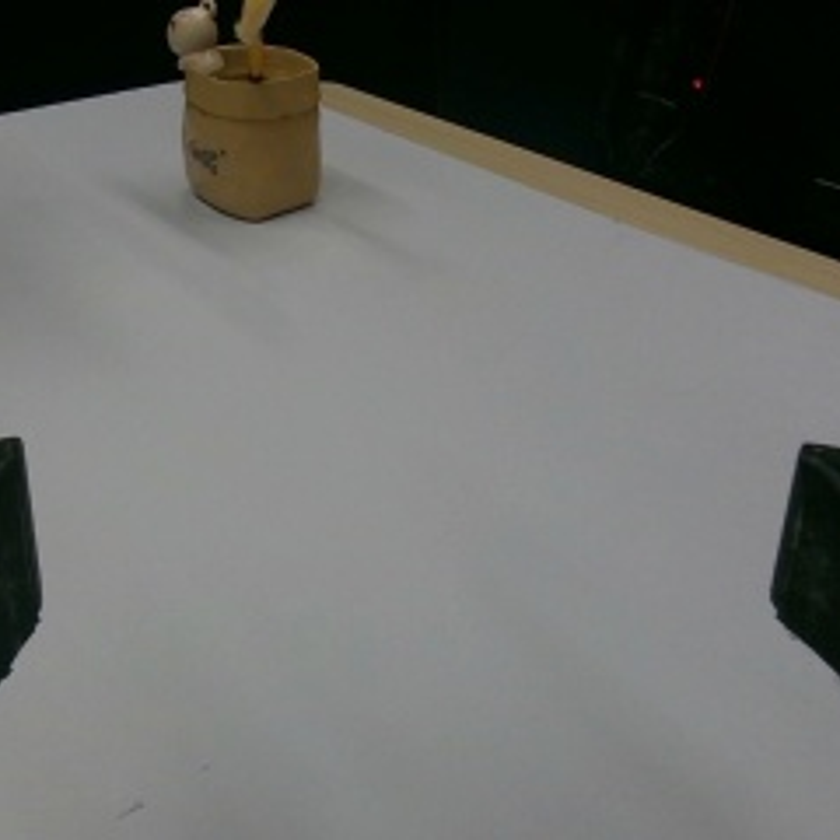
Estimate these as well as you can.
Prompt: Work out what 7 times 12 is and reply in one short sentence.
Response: Seven times twelve is 84.

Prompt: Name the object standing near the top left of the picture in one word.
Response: Pot

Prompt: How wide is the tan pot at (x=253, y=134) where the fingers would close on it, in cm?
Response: approx. 7.4 centimetres

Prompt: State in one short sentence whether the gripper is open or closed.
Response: The gripper is open.

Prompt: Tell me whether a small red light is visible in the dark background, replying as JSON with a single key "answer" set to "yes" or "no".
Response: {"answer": "yes"}

